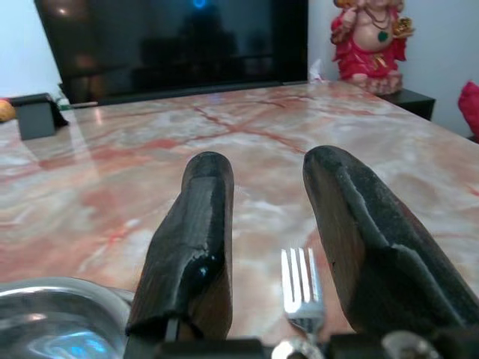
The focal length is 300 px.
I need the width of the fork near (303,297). 2.4 centimeters
